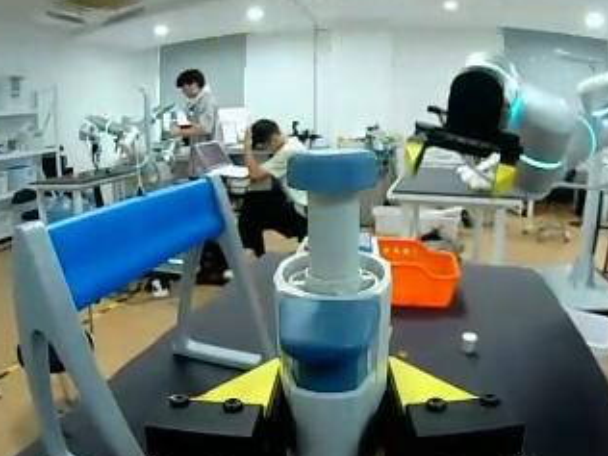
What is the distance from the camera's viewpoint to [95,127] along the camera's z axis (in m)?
2.757

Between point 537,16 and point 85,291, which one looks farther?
point 537,16

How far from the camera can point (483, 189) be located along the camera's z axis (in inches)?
80.37

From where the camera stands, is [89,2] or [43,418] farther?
[89,2]

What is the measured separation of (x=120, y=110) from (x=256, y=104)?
7.026 feet

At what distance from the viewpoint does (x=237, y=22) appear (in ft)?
16.104

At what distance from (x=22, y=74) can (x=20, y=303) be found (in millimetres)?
5139

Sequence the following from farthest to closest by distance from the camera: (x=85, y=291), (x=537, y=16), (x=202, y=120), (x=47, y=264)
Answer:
1. (x=537, y=16)
2. (x=202, y=120)
3. (x=85, y=291)
4. (x=47, y=264)

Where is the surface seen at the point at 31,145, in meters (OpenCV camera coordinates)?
(-3.290, -0.944, 4.044)

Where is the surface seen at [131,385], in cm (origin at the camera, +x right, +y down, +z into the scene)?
(-23.9, 21.7, 49.8)

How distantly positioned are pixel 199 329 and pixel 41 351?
39.5cm

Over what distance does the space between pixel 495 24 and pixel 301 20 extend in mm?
2623

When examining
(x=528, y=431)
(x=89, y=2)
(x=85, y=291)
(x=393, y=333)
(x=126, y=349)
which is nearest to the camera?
(x=85, y=291)

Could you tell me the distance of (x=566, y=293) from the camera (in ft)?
7.168

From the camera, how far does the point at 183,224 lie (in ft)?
1.391

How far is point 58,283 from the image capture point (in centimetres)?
25.2

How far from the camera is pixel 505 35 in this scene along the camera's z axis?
15.152 feet

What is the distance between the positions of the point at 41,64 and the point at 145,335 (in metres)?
4.072

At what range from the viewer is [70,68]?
454.0cm

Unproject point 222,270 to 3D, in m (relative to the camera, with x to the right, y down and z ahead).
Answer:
(-0.585, 0.305, 2.878)

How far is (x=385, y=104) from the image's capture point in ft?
17.114

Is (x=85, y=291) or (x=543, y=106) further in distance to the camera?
(x=543, y=106)

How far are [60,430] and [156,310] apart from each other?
2240 millimetres
